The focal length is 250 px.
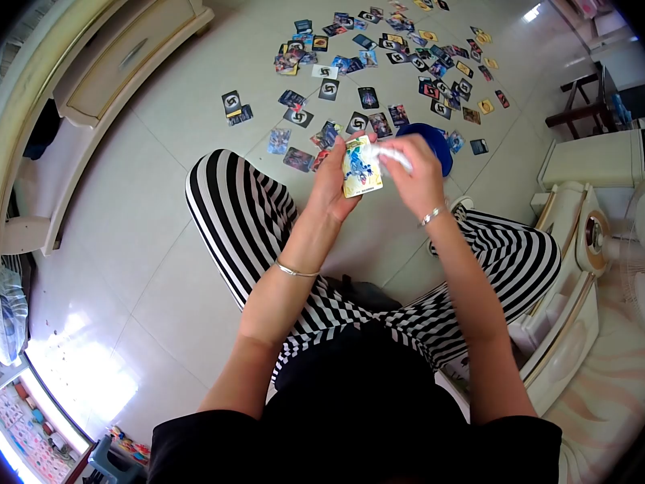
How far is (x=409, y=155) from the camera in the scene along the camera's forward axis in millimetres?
282

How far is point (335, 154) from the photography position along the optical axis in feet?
1.097

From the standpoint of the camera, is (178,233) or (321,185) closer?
(321,185)

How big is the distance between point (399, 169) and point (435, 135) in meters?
0.543

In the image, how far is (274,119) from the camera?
699 mm

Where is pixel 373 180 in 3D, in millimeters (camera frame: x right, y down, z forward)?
(69, -84, 327)

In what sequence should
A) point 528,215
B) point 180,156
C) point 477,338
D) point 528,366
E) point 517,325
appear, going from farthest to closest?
point 528,215 → point 180,156 → point 517,325 → point 528,366 → point 477,338

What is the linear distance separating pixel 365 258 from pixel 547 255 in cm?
52.2

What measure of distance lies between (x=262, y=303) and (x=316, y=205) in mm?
151

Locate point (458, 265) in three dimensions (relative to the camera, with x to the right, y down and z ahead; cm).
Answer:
(19.0, 3.2, 30.9)

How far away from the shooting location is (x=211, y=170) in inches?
11.49

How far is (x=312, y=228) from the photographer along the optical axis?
328 millimetres

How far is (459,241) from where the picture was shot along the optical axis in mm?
304

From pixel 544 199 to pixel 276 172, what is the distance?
1030 millimetres

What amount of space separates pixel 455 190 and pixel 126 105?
1.300 m

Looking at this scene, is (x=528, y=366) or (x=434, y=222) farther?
(x=528, y=366)

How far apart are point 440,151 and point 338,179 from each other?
0.540 meters

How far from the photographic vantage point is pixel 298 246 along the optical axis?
33.3cm

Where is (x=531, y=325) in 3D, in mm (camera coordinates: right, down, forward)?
(596, 235, 486)

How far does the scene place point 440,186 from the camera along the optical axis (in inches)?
11.56

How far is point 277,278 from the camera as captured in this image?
0.330 metres

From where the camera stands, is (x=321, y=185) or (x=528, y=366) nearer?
(x=321, y=185)

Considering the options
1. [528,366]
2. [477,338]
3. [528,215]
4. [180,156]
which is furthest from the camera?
[528,215]
